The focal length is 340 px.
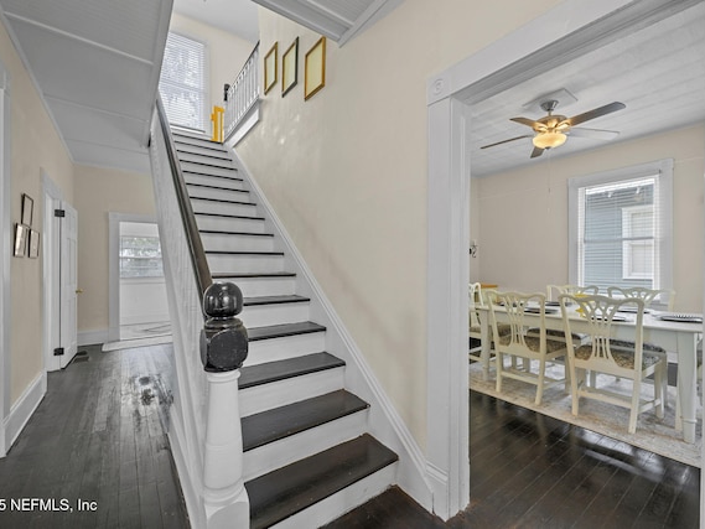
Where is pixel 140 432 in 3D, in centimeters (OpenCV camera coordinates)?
(-145, 116, 237)

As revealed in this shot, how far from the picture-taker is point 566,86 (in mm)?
3071

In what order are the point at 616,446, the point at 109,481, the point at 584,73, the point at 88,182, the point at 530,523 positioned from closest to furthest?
the point at 530,523
the point at 109,481
the point at 616,446
the point at 584,73
the point at 88,182

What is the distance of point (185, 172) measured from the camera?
148 inches

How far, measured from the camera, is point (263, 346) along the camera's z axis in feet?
7.16

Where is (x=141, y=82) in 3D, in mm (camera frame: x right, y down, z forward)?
(-1757, -1522, 2884)

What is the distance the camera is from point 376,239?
2088 mm

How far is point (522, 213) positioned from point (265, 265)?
14.5 feet

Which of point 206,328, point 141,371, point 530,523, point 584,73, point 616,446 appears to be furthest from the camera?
point 141,371

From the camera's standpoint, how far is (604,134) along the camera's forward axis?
11.7ft

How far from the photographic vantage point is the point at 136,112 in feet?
11.0

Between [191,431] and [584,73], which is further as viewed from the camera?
[584,73]

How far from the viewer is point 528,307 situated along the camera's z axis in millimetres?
3307

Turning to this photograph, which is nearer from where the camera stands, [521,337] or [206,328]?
[206,328]

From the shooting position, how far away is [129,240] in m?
7.28

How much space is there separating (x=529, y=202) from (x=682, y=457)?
13.4 ft

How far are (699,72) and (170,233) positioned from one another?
434 centimetres

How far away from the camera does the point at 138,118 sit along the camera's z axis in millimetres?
3485

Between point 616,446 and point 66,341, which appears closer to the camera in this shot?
point 616,446

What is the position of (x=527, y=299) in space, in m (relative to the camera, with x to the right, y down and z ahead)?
(1.49, 0.30, 2.90)

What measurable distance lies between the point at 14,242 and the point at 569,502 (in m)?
3.72

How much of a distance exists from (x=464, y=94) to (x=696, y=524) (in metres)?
2.24

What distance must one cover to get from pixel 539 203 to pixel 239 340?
5.45 metres
